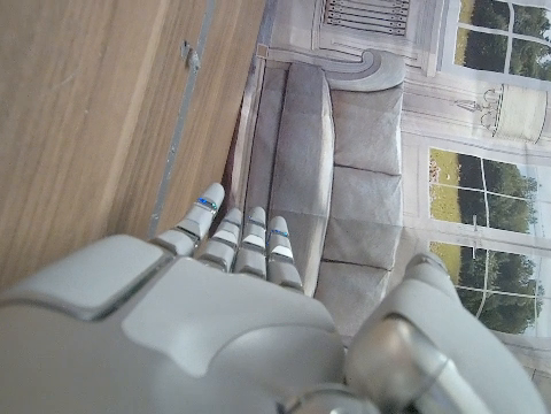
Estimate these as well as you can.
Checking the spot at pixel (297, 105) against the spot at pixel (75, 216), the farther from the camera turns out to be the spot at pixel (297, 105).
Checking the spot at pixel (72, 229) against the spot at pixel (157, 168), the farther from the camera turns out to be the spot at pixel (157, 168).
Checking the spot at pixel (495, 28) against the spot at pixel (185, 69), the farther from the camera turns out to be the spot at pixel (495, 28).
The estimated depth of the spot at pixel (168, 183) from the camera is 277 millimetres.
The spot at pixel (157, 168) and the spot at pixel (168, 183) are 30 millimetres apart.
